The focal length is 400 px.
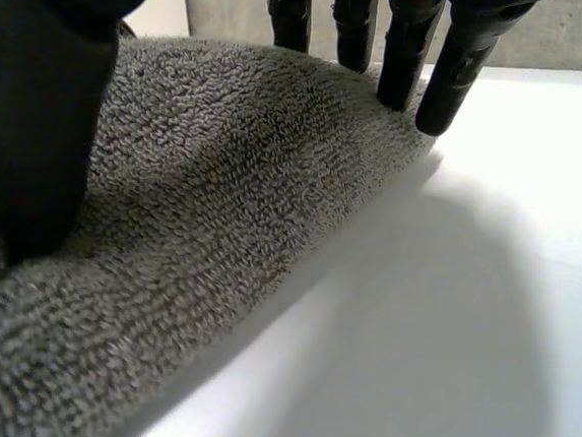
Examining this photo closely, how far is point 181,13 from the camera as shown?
826 mm

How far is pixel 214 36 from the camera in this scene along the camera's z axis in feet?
2.757

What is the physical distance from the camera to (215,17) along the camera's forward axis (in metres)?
0.822

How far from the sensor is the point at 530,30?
21.74 inches
